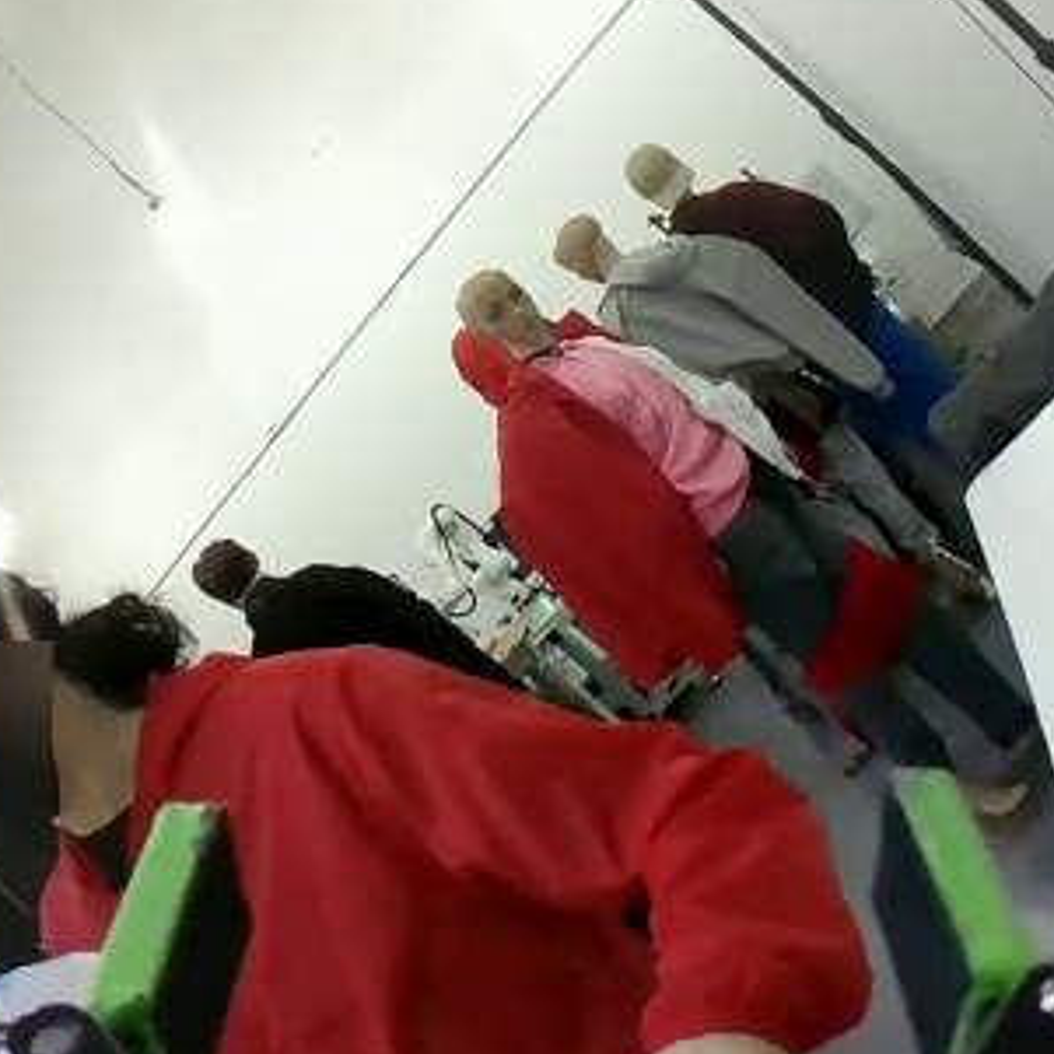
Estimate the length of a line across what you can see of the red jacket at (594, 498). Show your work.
Actual size ≈ 32.0 cm
Endpoints: (526, 558), (645, 455)
Size in the image = √((645 - 526)² + (558 - 455)²) = 157 px
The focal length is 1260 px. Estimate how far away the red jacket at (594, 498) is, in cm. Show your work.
Depth = focal length · actual size / size in the image = 1260 · 32.0 / 157 = 256.8 cm
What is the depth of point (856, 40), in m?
3.28
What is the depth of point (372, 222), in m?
5.49
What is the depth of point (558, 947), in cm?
81.9
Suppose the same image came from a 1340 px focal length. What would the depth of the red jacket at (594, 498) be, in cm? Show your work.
Depth = focal length · actual size / size in the image = 1340 · 32.0 / 157 = 273.1 cm
